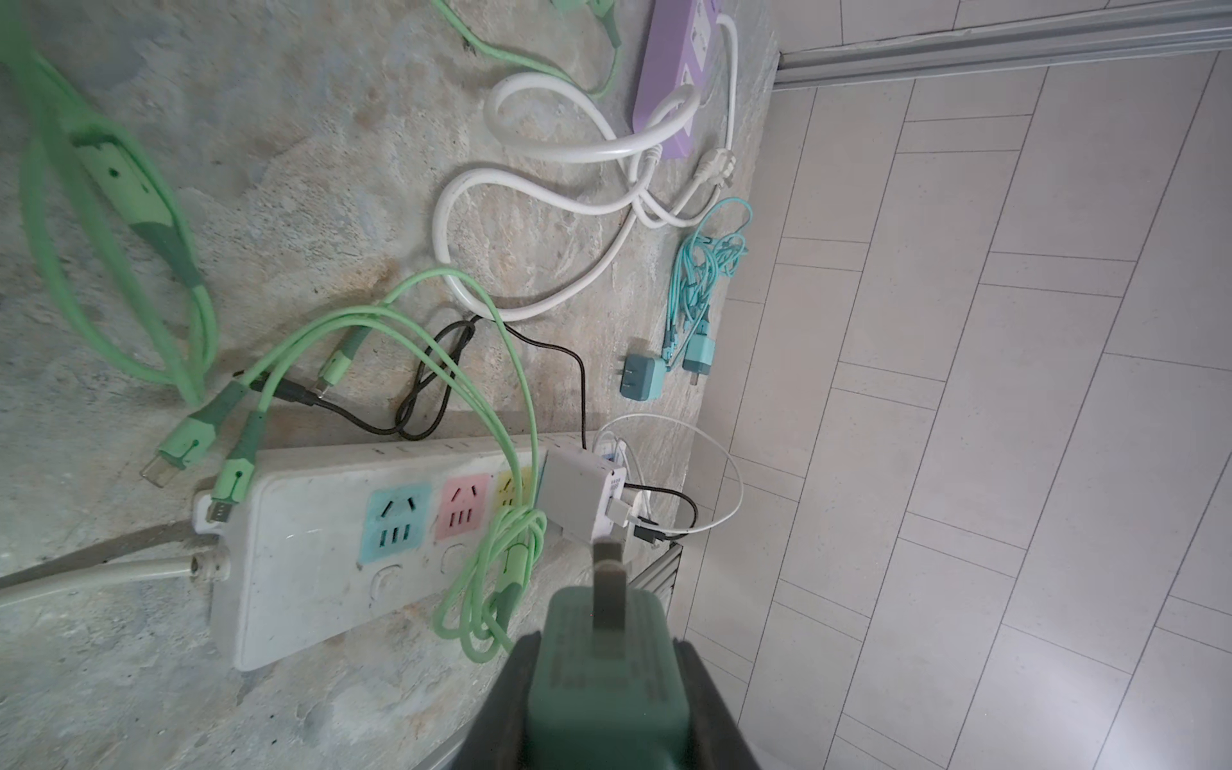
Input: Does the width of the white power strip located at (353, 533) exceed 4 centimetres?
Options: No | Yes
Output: Yes
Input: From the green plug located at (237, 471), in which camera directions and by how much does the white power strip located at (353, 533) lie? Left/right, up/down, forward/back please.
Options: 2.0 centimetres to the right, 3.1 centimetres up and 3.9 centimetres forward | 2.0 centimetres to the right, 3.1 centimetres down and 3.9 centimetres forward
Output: 2.0 centimetres to the right, 3.1 centimetres down and 3.9 centimetres forward
